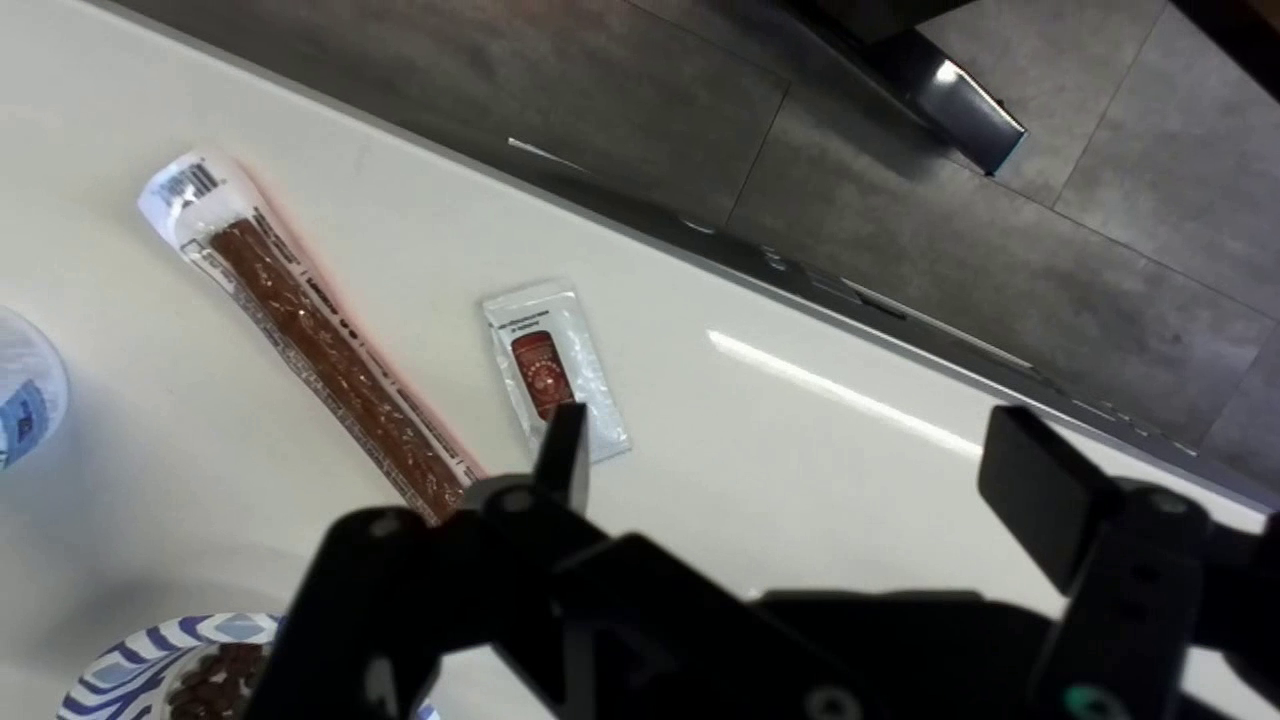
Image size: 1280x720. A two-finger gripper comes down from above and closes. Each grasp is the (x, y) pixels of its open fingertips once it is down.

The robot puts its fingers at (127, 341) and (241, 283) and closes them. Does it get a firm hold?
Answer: No

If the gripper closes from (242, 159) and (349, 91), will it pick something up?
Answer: No

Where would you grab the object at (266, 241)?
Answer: [[269, 372], [377, 309]]

